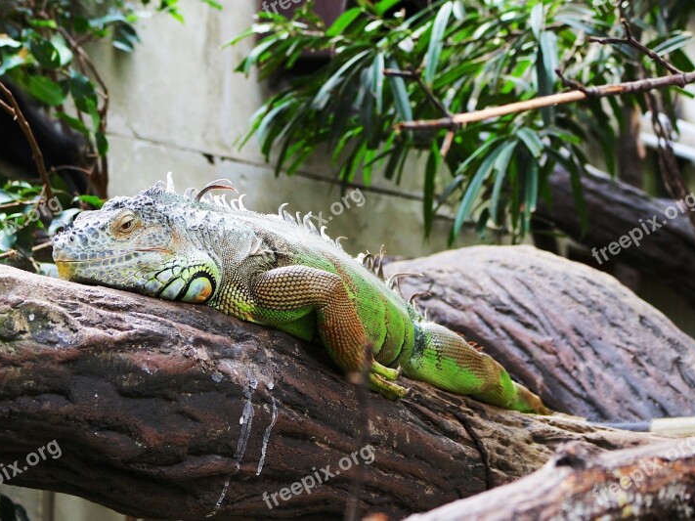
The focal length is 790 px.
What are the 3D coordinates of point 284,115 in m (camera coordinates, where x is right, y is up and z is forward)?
(-0.57, 1.31, 7.17)

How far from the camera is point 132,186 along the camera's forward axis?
23.5 ft

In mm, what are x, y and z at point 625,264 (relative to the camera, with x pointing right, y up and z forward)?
(3447, -49, 9868)

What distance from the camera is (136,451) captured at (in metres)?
2.67

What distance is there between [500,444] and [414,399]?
0.56 metres

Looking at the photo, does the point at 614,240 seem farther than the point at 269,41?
Yes

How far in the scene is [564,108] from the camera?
7.25m

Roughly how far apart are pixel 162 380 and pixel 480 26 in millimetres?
5372

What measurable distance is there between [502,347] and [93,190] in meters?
3.32

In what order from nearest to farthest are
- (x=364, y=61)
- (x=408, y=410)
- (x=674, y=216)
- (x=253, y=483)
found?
(x=253, y=483) < (x=408, y=410) < (x=364, y=61) < (x=674, y=216)

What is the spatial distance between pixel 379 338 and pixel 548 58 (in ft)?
10.7

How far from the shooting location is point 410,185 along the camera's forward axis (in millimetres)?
9648

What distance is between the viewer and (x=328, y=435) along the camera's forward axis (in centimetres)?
318

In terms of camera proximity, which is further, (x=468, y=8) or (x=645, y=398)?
(x=468, y=8)

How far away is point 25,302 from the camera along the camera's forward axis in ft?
8.42

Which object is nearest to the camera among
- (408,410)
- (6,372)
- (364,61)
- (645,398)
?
(6,372)

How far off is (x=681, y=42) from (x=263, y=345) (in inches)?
189

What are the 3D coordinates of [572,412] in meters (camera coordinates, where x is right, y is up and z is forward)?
(1.54, -1.04, 5.42)

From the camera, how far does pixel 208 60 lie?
789 centimetres

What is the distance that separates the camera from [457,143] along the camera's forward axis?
7.24m

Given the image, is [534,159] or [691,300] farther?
[691,300]

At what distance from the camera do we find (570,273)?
20.9 ft

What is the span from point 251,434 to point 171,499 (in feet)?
1.21
